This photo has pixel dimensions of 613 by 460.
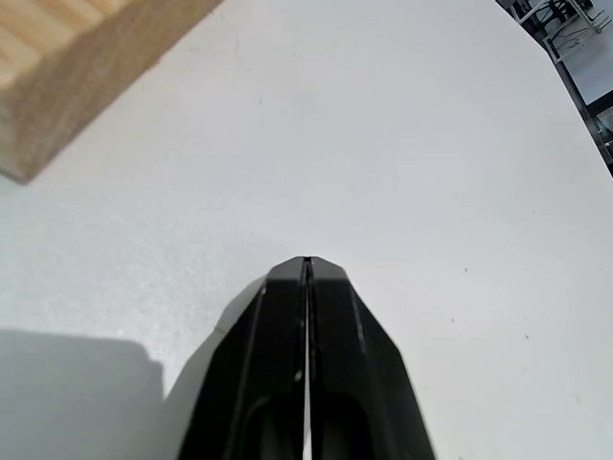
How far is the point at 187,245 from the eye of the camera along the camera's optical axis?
89 millimetres

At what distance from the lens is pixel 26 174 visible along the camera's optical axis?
0.236ft

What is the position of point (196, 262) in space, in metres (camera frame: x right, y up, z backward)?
(-0.034, -0.005, -0.089)

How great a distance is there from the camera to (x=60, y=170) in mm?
78

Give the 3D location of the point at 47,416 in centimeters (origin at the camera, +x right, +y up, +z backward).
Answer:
(-5.7, -3.7, -6.3)

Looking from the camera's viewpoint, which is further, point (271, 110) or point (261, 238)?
point (271, 110)

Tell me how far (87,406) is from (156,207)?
0.054 m

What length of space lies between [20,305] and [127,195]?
0.037 meters

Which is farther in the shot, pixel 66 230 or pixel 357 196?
pixel 357 196

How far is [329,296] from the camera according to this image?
3.05 inches

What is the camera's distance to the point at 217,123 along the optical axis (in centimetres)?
11.0

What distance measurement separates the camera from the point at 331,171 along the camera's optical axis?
0.132 m

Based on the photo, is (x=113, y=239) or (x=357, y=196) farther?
(x=357, y=196)

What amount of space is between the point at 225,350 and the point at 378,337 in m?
0.035

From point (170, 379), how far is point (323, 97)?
138 millimetres

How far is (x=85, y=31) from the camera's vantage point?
6.8 cm

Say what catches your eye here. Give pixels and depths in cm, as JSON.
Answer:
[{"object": "board", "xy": [86, 67], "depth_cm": 7.3}]

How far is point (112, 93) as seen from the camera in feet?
0.291
